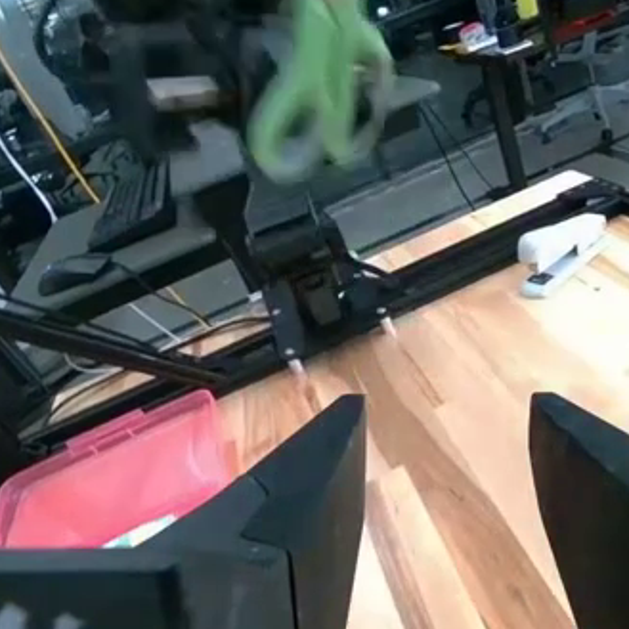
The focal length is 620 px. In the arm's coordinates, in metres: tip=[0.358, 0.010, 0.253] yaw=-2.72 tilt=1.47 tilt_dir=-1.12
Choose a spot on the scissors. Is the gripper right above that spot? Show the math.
Scissors: pixel (310, 100)
Where the gripper would land: below the image
Error right in the image ~ -0.046 m
Error up in the image ~ 0.249 m
Image right, in the arm's axes = (cos(yaw), sin(yaw)) = (cos(-2.72), sin(-2.72)) = (-0.912, -0.409)
Image up, in the arm's axes = (-sin(yaw), cos(yaw)) = (0.409, -0.912)
Move = error right * image right + error up * image up = -0.046 * (-0.912, -0.409) + 0.249 * (0.409, -0.912) = (0.144, -0.208) m
Goal = tip + move = (0.358, 0.010) + (0.144, -0.208) = (0.502, -0.198) m
Length of the move = sqrt(0.144**2 + (-0.208)**2) = 0.253 m
Lined up (within 0.02 m)? 0.253 >= 0.02, so no
